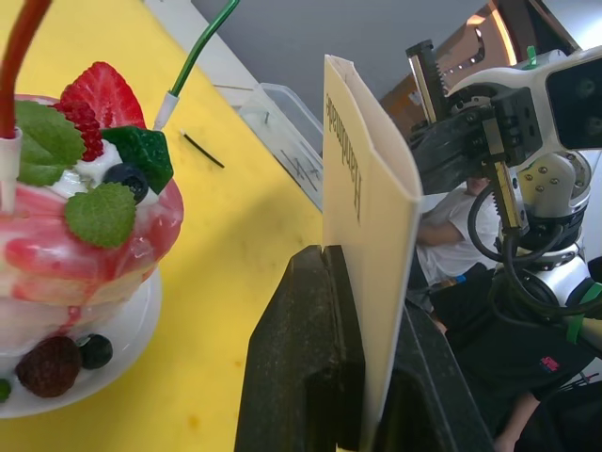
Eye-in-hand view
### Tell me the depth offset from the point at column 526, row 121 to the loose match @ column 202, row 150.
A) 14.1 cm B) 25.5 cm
A

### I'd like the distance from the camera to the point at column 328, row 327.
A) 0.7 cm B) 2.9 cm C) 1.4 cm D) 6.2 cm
D

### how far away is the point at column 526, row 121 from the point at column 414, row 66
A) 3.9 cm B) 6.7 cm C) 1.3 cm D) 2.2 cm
B

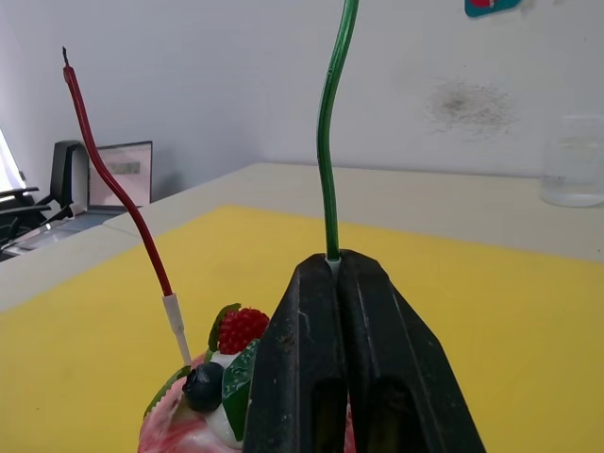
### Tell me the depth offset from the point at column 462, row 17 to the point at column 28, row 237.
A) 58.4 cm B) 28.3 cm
A

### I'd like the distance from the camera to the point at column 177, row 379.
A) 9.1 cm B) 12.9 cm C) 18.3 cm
B

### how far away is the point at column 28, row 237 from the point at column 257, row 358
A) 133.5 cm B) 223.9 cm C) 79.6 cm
A

